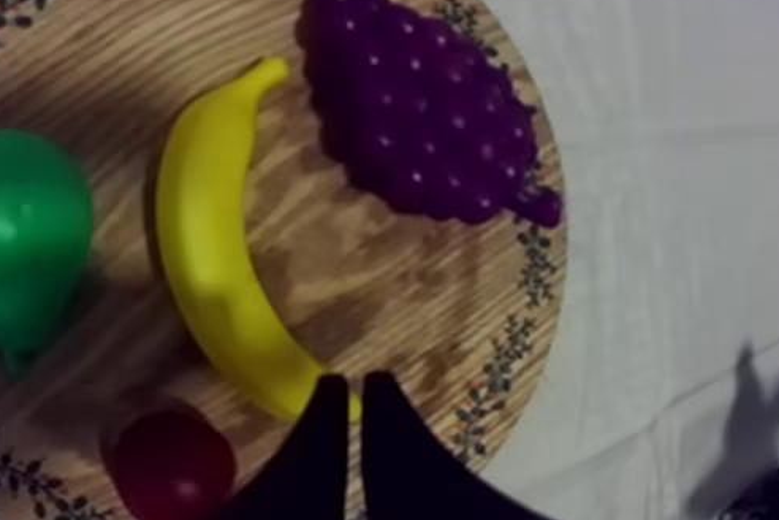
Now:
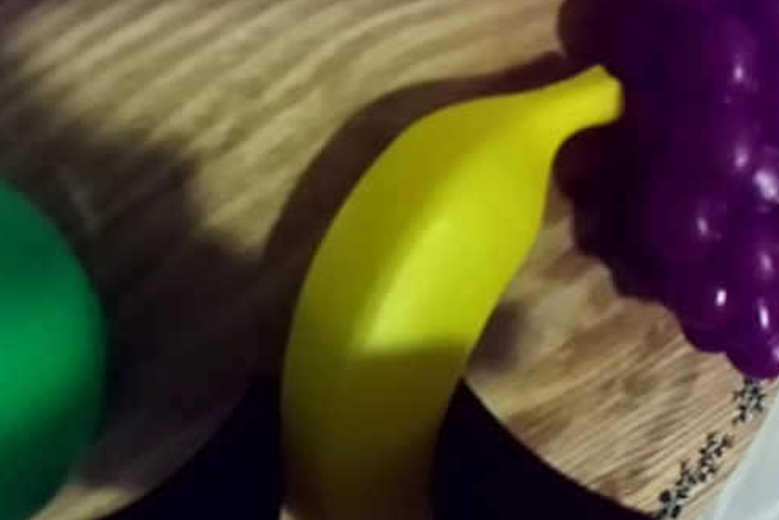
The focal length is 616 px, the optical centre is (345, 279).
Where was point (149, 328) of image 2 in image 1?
[114, 239]
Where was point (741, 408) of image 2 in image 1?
[531, 294]
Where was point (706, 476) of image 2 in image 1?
[522, 353]
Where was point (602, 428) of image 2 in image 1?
[411, 310]
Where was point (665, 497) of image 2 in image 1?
[489, 370]
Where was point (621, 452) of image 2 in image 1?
[436, 332]
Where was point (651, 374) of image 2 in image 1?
[439, 269]
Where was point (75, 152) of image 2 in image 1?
[76, 148]
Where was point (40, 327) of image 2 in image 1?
[67, 181]
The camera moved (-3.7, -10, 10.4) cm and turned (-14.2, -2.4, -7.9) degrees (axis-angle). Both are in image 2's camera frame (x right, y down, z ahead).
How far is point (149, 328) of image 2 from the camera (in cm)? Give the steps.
Match in image 1: (114, 239)
Lens distortion: too large to triangulate
Estimated depth ≈ 13.1 cm
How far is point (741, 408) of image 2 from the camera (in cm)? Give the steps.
Match in image 1: (531, 294)
Lens distortion: too large to triangulate
Estimated depth ≈ 18.9 cm
